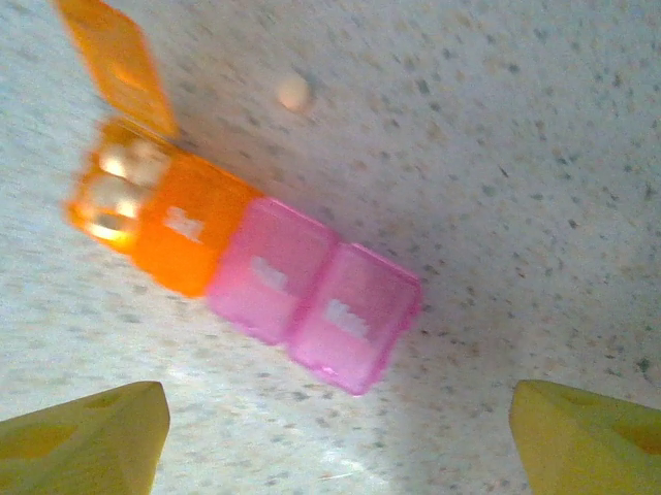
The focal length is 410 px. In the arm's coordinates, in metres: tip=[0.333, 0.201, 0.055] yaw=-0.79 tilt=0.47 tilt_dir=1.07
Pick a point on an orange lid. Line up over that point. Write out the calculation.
Orange lid: at (114, 62)
Spot straight below the gripper: (349, 371)
Error right in the image ≈ -0.057 m
Error up in the image ≈ 0.083 m
Image right, in the arm's axes = (cos(yaw), sin(yaw)) = (cos(-0.79), sin(-0.79)) = (0.704, -0.710)
Image up, in the arm's axes = (-sin(yaw), cos(yaw)) = (0.710, 0.704)
Move = error right * image right + error up * image up = -0.057 * (0.704, -0.710) + 0.083 * (0.710, 0.704) = (0.019, 0.099) m
New position = tip + move = (0.333, 0.201) + (0.019, 0.099) = (0.352, 0.300) m
Length of the move = sqrt(0.019^2 + 0.099^2) = 0.101 m
Lined up already (within 0.02 m)? 0.101 >= 0.02, so no
